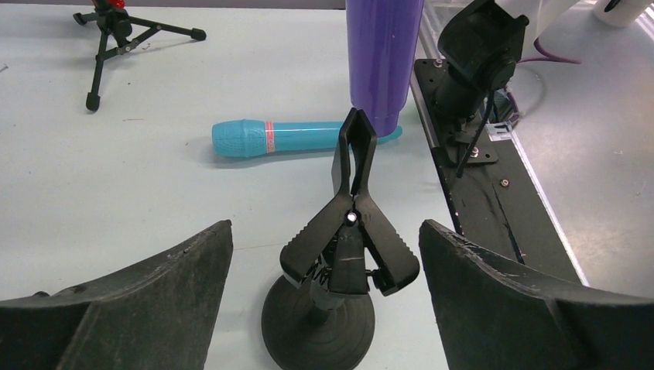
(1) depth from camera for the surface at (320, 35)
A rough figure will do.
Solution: 55 cm
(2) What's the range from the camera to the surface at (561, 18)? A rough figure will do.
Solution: 63 cm
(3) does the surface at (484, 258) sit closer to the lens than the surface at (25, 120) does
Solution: yes
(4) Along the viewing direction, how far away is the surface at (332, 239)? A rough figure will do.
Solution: 13 cm
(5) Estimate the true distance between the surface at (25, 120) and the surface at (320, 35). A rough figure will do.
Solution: 42 cm
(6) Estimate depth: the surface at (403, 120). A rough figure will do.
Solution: 47 cm
